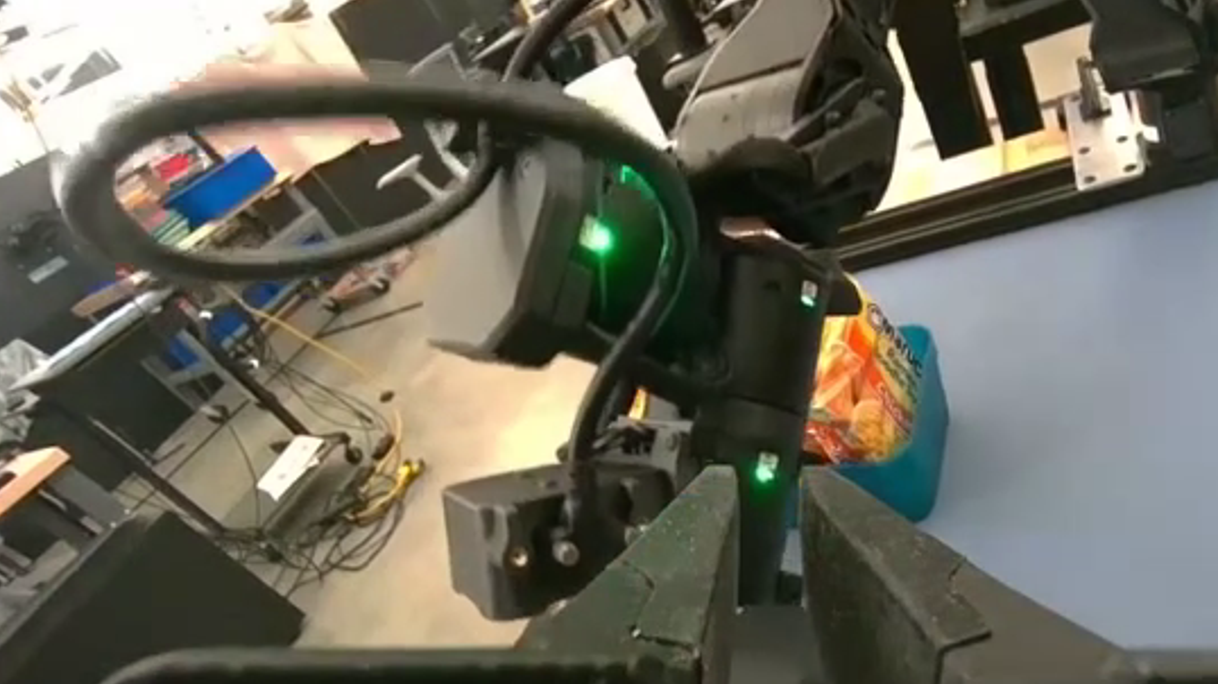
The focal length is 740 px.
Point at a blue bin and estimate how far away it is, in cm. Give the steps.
Location: (213, 193)
Edge pixels: (183, 213), (265, 161)
Apparent size = sqrt((265 - 183)^2 + (213 - 161)^2) = 97 px
Real size ≈ 53.3 cm
Depth = focal length * real size / apparent size = 740 * 53.3 / 97 = 406.6 cm
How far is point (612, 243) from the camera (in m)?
0.193
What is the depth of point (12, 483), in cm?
196.0
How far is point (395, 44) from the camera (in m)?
4.163
